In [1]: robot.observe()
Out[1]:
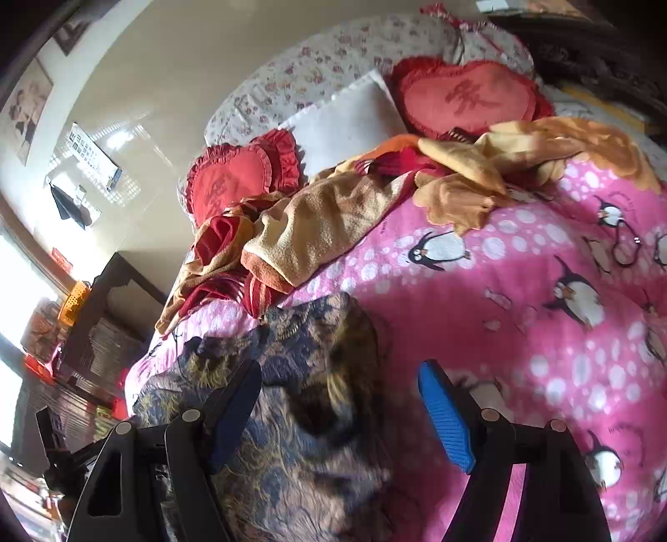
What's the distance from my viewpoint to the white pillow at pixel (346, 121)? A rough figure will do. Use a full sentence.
Looking through the camera, the white pillow at pixel (346, 121) is about 0.5 metres away.
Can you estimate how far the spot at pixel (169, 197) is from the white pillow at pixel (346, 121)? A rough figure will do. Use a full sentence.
The white pillow at pixel (346, 121) and the spot at pixel (169, 197) are 1.1 metres apart.
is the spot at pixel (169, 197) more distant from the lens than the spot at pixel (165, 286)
no
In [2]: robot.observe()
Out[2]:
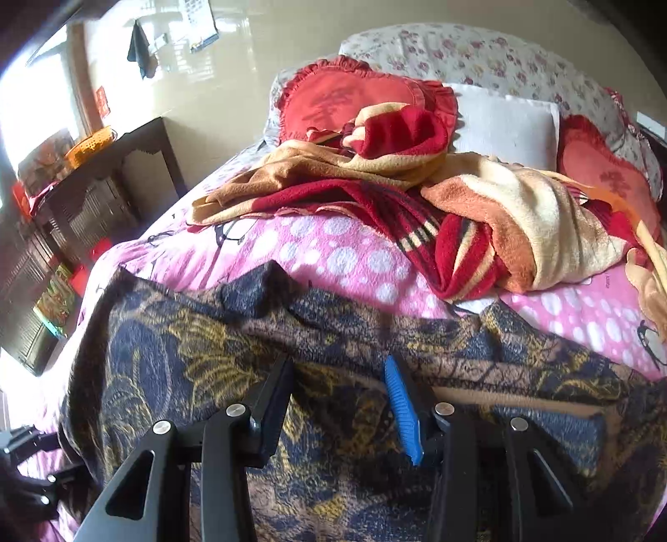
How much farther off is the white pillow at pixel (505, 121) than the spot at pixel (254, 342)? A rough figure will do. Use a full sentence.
From the camera, the white pillow at pixel (505, 121) is more distant than the spot at pixel (254, 342) by 0.2 metres.
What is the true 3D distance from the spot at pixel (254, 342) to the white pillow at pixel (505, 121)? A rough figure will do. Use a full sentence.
The 3D distance between the spot at pixel (254, 342) and the white pillow at pixel (505, 121) comes to 0.6 metres.
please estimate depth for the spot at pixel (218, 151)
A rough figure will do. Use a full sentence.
Seen from the camera, the spot at pixel (218, 151) lies at a depth of 1.1 metres.
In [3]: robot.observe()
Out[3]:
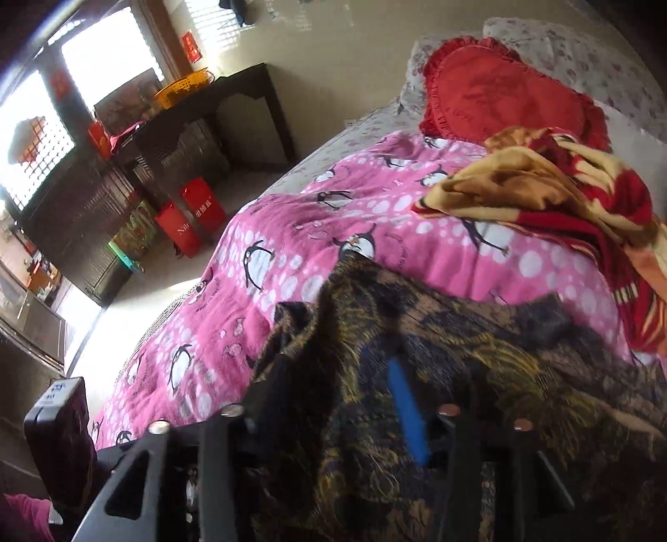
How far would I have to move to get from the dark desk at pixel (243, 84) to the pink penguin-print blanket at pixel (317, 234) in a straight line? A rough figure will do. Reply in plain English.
Straight-line distance, the dark desk at pixel (243, 84) to the pink penguin-print blanket at pixel (317, 234): 1.4 metres.
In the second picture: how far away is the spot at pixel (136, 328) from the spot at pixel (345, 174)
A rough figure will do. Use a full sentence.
The Euclidean distance from the spot at pixel (345, 174) to the spot at pixel (136, 328) measures 0.2 metres.
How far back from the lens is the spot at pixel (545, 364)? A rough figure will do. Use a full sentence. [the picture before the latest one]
Measured from the camera, the spot at pixel (545, 364) is 0.1 metres away.
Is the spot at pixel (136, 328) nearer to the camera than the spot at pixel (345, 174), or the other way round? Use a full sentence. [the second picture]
In the comparison between the spot at pixel (345, 174) and the spot at pixel (136, 328), the closer to the camera is the spot at pixel (136, 328).
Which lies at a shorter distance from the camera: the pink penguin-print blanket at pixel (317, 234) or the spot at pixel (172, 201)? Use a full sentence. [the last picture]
Out of the pink penguin-print blanket at pixel (317, 234) and the spot at pixel (172, 201), closest to the camera is the pink penguin-print blanket at pixel (317, 234).
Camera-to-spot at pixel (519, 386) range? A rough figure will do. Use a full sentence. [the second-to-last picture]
As far as I can tell, the spot at pixel (519, 386) is 0.1 metres from the camera.
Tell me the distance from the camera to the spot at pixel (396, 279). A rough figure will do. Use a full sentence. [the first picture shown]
Along the camera's viewing axis, the spot at pixel (396, 279) is 0.2 metres out.
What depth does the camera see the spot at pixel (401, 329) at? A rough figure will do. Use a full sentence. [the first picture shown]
The distance from the camera to the spot at pixel (401, 329) comes out to 0.2 metres.
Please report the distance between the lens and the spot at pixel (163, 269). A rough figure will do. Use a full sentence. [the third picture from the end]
The distance between the lens and the spot at pixel (163, 269) is 1.4 metres.
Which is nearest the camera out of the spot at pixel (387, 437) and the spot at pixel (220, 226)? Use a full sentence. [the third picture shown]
When the spot at pixel (387, 437) and the spot at pixel (220, 226) are compared by distance to the camera, the closer is the spot at pixel (387, 437).
